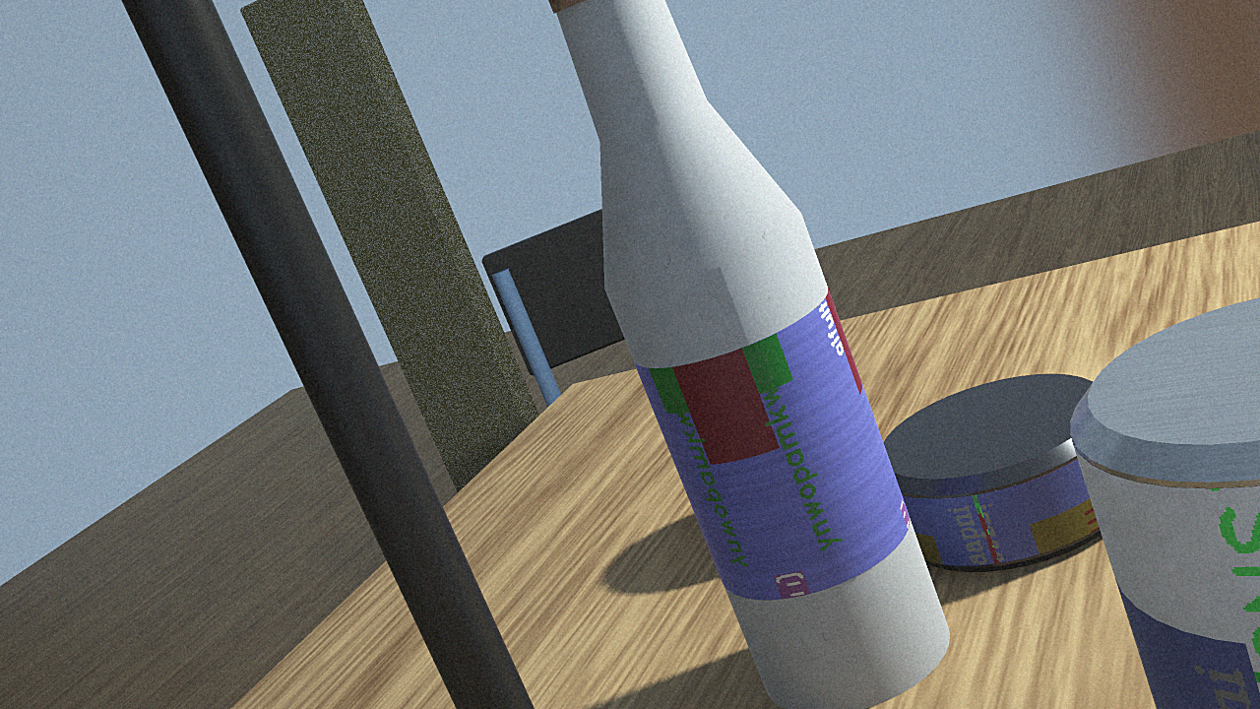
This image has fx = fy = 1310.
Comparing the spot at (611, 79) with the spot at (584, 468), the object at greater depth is the spot at (584, 468).
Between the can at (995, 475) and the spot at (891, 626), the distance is 0.067 m.
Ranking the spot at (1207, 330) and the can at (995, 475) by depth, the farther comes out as the can at (995, 475).
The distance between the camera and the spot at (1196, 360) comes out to 0.219 m.
